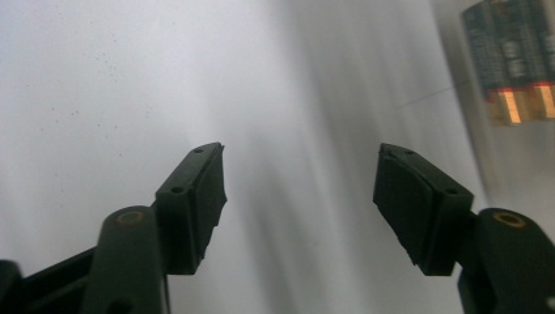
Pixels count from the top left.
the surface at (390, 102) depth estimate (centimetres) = 14
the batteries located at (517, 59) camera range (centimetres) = 11
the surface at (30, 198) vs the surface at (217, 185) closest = surface at (217, 185)
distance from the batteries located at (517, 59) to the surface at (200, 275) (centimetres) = 16
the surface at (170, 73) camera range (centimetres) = 14
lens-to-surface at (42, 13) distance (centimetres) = 13
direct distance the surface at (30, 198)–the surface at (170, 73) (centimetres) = 9
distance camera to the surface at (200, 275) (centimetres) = 14
